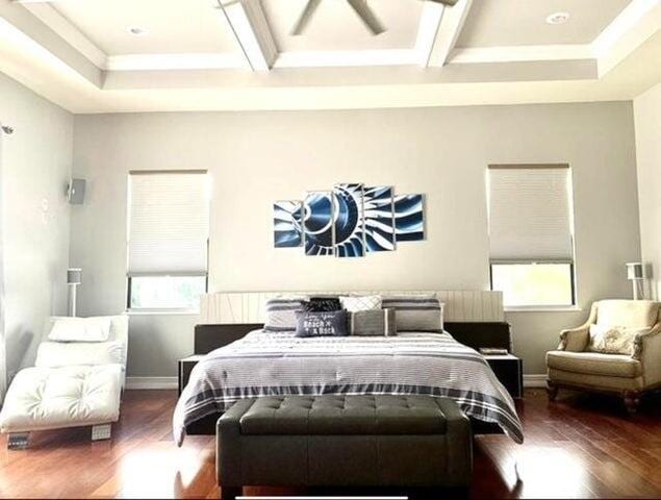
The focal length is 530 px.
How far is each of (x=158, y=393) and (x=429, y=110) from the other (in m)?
4.09

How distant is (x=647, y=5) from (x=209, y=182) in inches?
168

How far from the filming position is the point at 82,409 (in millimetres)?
3664

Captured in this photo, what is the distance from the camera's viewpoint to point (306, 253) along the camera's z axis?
567 cm

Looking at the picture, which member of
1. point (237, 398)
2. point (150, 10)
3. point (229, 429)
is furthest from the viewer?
point (150, 10)

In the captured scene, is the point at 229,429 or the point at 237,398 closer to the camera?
the point at 229,429

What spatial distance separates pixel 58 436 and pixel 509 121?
16.7 ft

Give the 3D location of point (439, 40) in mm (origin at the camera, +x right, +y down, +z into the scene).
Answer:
(941, -1805, 4566)

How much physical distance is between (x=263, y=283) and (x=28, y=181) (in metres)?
2.46

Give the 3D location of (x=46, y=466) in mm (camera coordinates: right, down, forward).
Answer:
(-1729, 1314, 3229)

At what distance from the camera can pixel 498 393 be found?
3.21 metres

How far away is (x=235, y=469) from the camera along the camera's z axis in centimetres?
266

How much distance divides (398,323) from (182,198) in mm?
2697

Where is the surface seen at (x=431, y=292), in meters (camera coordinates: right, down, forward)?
(1.05, 0.44, 5.51)

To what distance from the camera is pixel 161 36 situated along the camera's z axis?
471 cm

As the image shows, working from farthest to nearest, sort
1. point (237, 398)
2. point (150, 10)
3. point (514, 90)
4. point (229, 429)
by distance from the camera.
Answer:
1. point (514, 90)
2. point (150, 10)
3. point (237, 398)
4. point (229, 429)

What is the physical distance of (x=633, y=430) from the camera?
3.90 metres

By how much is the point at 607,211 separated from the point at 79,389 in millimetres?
5220

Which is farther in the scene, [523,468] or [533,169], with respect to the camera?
[533,169]

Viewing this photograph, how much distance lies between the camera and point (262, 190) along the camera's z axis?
5742 millimetres

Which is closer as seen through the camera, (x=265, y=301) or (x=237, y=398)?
(x=237, y=398)

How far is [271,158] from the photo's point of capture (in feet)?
18.9

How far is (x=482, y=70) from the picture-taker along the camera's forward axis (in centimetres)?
502
